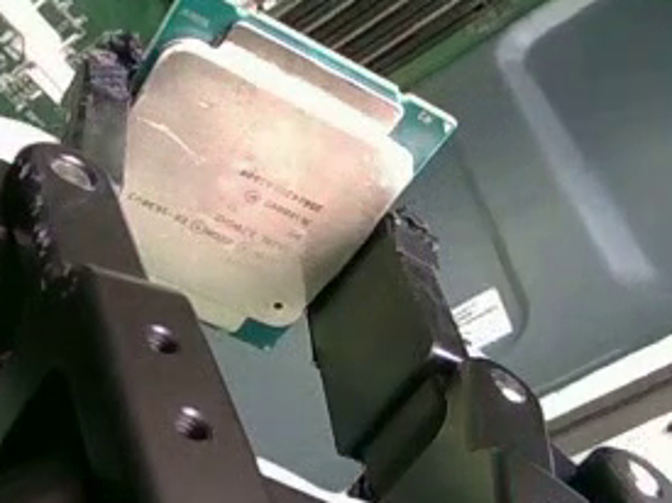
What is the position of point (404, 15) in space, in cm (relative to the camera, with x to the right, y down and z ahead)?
(2.0, -7.3, 30.6)

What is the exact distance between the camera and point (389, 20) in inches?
12.06

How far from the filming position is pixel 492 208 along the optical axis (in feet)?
0.872

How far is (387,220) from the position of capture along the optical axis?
0.502 ft

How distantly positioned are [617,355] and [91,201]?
0.126 meters

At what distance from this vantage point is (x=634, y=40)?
28.4 cm

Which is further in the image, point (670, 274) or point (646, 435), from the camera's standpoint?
point (646, 435)

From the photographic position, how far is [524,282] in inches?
9.52

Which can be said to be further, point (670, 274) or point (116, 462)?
point (670, 274)

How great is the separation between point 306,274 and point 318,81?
0.031 meters

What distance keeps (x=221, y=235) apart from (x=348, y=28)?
0.568 feet

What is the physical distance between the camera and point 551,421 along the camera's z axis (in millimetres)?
205

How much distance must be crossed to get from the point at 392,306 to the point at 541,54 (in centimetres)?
18.3

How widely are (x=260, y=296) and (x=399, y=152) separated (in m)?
0.032

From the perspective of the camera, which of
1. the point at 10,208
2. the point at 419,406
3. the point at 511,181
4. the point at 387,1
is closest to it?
the point at 10,208

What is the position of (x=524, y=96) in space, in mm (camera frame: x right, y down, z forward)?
(54, -45, 293)

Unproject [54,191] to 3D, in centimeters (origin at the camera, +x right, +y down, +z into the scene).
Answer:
(-3.1, -0.7, 10.5)

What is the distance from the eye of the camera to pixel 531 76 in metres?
0.299

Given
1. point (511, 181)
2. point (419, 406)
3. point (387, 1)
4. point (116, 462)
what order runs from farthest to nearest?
point (387, 1), point (511, 181), point (419, 406), point (116, 462)

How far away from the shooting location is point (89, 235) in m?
0.101

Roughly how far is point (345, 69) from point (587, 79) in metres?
0.156

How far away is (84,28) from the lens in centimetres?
29.6
